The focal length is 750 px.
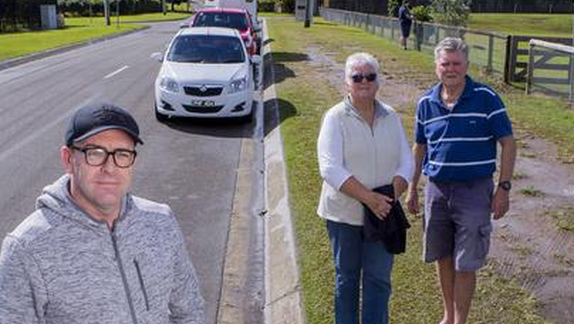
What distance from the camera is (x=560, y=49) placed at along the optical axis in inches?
607

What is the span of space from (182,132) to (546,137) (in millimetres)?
5908

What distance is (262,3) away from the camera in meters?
80.1

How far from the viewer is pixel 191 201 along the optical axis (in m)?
8.68

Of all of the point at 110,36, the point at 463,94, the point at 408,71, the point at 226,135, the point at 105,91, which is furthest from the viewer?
the point at 110,36

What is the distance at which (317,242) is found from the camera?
6.73 m

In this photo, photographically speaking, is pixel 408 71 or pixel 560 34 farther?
pixel 560 34

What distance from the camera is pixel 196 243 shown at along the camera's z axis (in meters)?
7.18

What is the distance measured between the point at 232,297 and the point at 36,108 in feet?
33.2

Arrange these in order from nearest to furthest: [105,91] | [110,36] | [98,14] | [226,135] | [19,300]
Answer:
[19,300] < [226,135] < [105,91] < [110,36] < [98,14]

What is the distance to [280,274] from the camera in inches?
247

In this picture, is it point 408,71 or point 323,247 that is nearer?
point 323,247

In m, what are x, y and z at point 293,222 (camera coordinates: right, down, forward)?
(0.06, 0.59, 7.38)

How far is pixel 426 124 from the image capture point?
4.66 meters

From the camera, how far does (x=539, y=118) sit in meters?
13.2

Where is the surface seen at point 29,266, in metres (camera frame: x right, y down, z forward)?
(-0.77, 0.31, 2.23)

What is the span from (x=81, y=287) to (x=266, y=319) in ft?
11.3

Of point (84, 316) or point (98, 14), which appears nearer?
point (84, 316)

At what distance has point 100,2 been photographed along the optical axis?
77200mm

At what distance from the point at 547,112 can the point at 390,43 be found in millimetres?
17465

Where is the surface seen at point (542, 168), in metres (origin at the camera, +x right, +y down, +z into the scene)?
(3.24, 0.08, 9.54)

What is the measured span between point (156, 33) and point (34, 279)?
135ft

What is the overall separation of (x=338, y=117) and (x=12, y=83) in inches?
639
